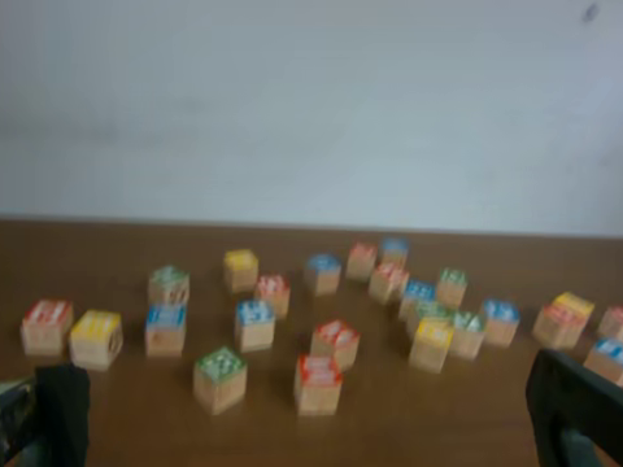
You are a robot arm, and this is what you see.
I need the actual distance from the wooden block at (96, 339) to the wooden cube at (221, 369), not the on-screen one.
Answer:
10.7cm.
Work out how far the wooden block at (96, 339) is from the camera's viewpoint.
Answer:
33.9cm.
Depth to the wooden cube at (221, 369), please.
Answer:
32.1cm.
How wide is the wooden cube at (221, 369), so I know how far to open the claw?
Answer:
4.5cm.
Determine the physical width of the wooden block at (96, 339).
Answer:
4.3cm.
